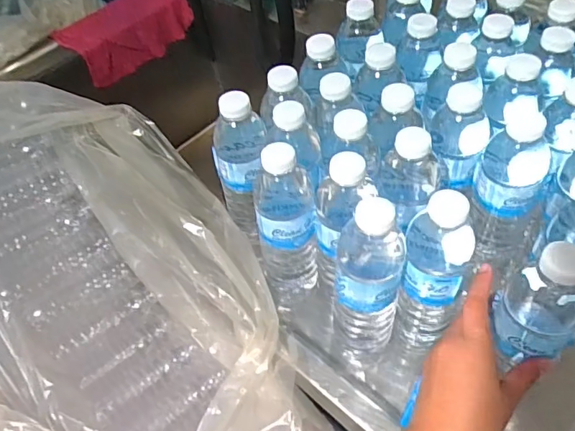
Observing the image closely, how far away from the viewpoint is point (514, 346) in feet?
1.340

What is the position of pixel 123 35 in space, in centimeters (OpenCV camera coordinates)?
(-34.0, -37.3, 104.5)

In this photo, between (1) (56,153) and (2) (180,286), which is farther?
(1) (56,153)

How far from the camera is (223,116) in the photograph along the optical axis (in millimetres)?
512

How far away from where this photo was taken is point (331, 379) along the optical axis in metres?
0.525

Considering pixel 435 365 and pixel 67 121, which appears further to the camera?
pixel 67 121

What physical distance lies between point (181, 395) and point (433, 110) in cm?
54.3

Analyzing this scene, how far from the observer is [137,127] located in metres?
0.698

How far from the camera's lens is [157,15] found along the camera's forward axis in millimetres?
1084

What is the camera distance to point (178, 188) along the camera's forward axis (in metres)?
0.645

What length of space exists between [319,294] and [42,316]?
416mm

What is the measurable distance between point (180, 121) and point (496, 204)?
2.866 feet

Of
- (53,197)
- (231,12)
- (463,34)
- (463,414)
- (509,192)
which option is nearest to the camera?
(463,414)

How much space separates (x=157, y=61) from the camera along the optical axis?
1119 mm

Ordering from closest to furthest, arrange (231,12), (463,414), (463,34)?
(463,414) < (463,34) < (231,12)

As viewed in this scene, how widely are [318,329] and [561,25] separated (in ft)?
1.410

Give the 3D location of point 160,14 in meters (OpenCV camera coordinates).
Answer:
(-0.274, -0.435, 1.089)

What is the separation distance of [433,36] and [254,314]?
0.362 m

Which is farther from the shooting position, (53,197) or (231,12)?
(231,12)

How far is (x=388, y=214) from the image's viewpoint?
40.6 cm

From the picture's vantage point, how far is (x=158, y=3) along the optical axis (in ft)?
3.577

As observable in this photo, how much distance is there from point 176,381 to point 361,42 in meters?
0.560

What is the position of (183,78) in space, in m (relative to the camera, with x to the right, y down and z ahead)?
(-0.243, -0.320, 1.180)
